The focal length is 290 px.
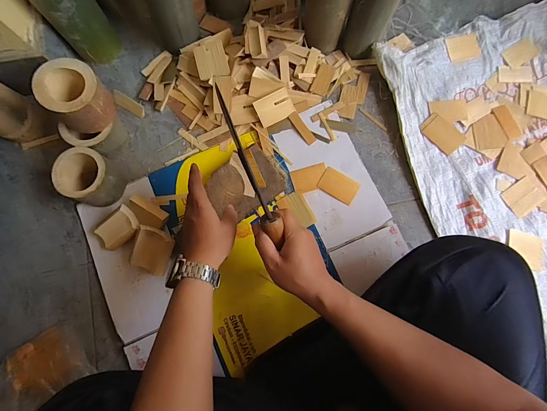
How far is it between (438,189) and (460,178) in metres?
0.054

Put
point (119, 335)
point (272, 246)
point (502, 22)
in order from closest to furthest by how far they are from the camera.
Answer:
point (272, 246) → point (119, 335) → point (502, 22)

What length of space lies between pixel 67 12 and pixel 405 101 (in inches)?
25.26

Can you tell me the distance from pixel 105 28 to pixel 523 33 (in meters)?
0.882

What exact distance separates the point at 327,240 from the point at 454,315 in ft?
0.777

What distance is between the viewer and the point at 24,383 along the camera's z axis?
1.588ft

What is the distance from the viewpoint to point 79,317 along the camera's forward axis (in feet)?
1.740

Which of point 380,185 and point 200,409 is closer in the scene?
point 200,409

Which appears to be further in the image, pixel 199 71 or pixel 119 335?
pixel 199 71

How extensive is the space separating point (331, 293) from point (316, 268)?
1.44 inches

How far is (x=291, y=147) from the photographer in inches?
22.97

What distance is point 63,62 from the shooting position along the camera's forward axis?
460 mm

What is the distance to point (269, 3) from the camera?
2.045ft

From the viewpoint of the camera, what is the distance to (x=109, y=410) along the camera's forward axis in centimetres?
32.5

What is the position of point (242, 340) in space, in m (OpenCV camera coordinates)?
(-0.056, 0.242, 0.525)

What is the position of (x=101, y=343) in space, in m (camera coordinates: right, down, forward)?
(-0.306, 0.245, 0.522)

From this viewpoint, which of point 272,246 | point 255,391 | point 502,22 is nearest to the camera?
point 272,246

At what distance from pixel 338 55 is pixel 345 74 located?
4.9 cm

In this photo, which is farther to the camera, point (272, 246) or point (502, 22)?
point (502, 22)

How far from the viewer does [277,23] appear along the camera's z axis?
1.972ft

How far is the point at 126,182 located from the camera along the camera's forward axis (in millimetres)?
570

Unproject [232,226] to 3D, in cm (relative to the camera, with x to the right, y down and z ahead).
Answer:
(-6.3, 3.2, 44.2)

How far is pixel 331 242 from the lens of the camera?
0.551 meters
